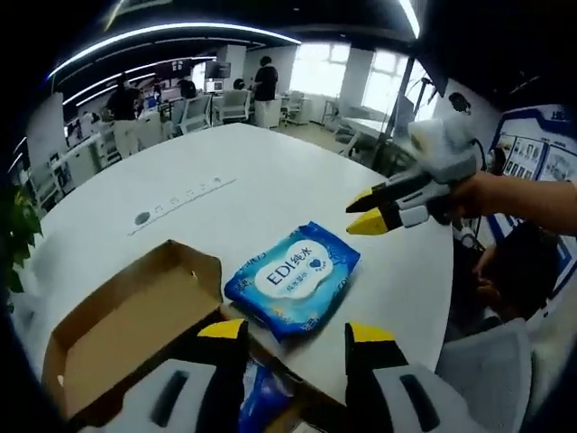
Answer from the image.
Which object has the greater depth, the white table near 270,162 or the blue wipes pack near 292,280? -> the white table
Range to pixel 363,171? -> Around 62.2 centimeters.
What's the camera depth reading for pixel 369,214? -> It's 20.5 centimeters away.
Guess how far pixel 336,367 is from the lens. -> Estimated at 18.9 centimeters.
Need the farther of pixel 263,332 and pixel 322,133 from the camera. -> Pixel 322,133.
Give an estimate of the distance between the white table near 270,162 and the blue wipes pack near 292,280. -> roughly 43.4 centimeters
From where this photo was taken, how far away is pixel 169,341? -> Somewhere near 10.8 centimeters.
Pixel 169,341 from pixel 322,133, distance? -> 418.9 centimeters
